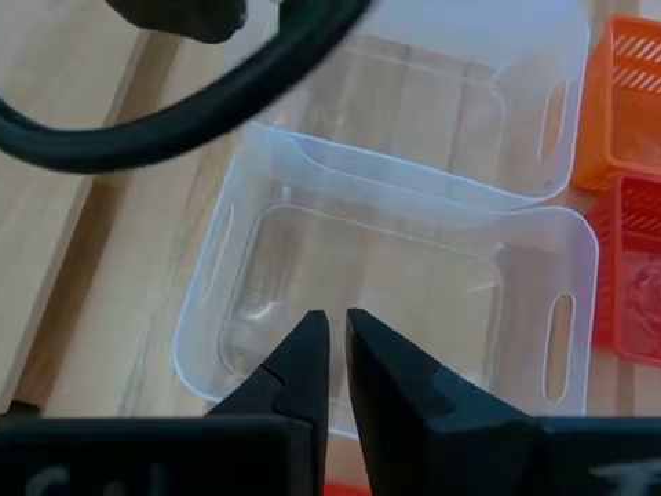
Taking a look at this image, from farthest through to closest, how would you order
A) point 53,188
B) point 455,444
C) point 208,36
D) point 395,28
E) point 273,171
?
point 395,28 > point 273,171 > point 53,188 > point 208,36 > point 455,444

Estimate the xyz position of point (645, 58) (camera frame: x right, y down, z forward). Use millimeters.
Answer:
(231, -140, 347)

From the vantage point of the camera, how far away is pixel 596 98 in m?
0.319

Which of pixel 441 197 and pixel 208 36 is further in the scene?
pixel 441 197

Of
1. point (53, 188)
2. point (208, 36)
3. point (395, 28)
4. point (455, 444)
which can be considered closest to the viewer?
point (455, 444)

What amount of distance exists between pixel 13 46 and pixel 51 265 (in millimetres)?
151

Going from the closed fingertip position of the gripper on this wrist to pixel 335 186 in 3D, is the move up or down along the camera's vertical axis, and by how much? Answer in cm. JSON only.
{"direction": "up", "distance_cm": 6.4}

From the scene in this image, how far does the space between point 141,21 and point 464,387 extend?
15.7cm

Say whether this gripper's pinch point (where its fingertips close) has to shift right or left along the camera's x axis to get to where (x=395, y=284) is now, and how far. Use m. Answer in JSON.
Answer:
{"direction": "right", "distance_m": 0.043}

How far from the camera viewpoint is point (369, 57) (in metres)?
0.352

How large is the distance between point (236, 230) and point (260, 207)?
0.024 meters

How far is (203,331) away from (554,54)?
0.346 meters

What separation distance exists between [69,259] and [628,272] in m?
0.386

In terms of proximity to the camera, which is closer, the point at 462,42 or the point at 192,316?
the point at 192,316

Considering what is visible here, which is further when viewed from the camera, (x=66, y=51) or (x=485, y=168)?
(x=485, y=168)

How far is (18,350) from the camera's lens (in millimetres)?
226

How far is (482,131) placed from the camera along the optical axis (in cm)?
34.6

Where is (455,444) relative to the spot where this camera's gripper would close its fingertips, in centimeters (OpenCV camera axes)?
(1.2, 0.1, -6.0)

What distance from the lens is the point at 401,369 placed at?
2.91 inches

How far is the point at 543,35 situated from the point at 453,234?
19.2cm

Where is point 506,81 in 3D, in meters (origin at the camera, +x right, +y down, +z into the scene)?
(0.136, -0.130, 0.360)

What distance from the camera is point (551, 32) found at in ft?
1.235

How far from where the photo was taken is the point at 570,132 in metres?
0.356

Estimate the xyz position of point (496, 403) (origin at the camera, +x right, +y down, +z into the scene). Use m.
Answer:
(0.023, 0.022, 0.064)

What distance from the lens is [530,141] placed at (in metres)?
0.349

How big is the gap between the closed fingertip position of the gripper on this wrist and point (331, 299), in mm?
191

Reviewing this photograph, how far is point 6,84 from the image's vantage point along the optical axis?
0.863ft
